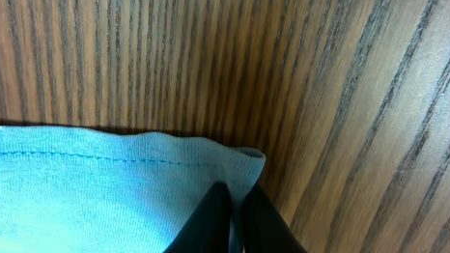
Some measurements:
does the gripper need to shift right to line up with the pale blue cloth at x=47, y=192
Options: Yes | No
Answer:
No
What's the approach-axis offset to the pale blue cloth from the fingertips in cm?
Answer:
0.7 centimeters.
